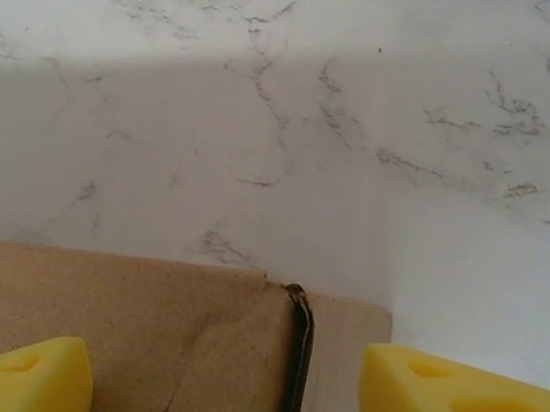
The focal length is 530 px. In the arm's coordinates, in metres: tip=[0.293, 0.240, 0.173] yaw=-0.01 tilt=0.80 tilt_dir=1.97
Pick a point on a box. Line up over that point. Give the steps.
Box: pixel (227, 368)
Going straight down, the gripper lands at: (225, 369)
Gap right in the picture: about 0.002 m
Gap up in the picture: about 0.001 m
Picture right, in the arm's axes = (cos(yaw), sin(yaw)) = (cos(-0.01), sin(-0.01)) = (1.000, -0.010)
Picture up, in the arm's axes = (-sin(yaw), cos(yaw)) = (0.010, 1.000)
Move = gap right * picture right + gap up * picture up = 0.002 * (1.000, -0.010) + 0.001 * (0.010, 1.000) = (0.002, 0.001) m
Target = tip + move = (0.293, 0.240) + (0.002, 0.001) = (0.295, 0.241) m
Distance to move = sqrt(0.002^2 + 0.001^2) = 0.002 m
Lined up already (within 0.02 m)? 0.002 < 0.02, so yes
